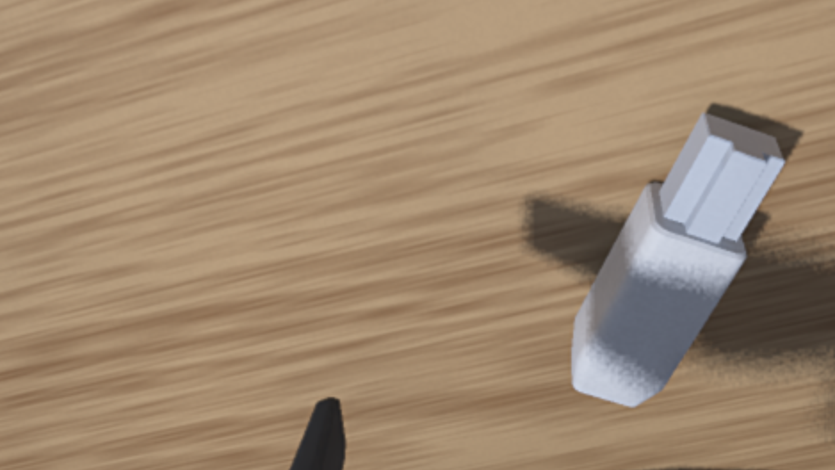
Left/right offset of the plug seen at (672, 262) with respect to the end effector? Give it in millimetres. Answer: 10 mm to the right
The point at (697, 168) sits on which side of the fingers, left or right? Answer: right
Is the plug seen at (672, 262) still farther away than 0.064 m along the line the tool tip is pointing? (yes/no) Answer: no
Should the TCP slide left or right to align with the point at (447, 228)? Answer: left
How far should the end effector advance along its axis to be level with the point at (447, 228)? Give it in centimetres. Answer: about 4.7 cm
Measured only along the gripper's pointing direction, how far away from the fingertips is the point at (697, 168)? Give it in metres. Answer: about 0.037 m
